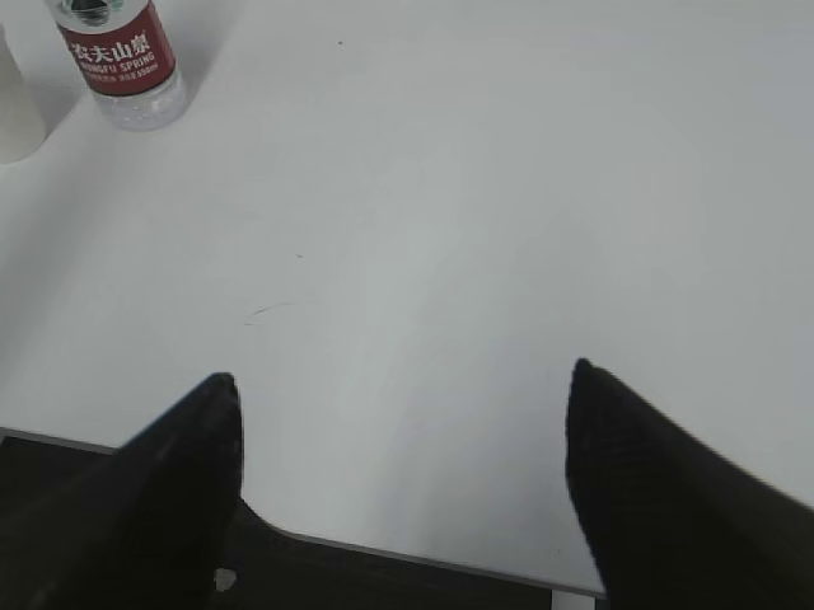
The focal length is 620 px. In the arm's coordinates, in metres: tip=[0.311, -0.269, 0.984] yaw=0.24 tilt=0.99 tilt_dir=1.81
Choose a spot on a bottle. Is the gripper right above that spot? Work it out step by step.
Bottle: pixel (121, 57)
Where the gripper would land: (397, 586)
Error right in the picture: about -0.181 m
Error up in the picture: about 0.309 m
Picture right, in the arm's axes = (cos(yaw), sin(yaw)) = (cos(0.24), sin(0.24)) = (0.971, 0.238)
Picture up, in the arm's axes = (-sin(yaw), cos(yaw)) = (-0.238, 0.971)
Move = error right * picture right + error up * picture up = -0.181 * (0.971, 0.238) + 0.309 * (-0.238, 0.971) = (-0.249, 0.257) m
New position = tip + move = (0.311, -0.269) + (-0.249, 0.257) = (0.062, -0.012) m
Distance to move = sqrt((-0.249)^2 + 0.257^2) = 0.358 m
Lined up (within 0.02 m)? 0.358 >= 0.02, so no
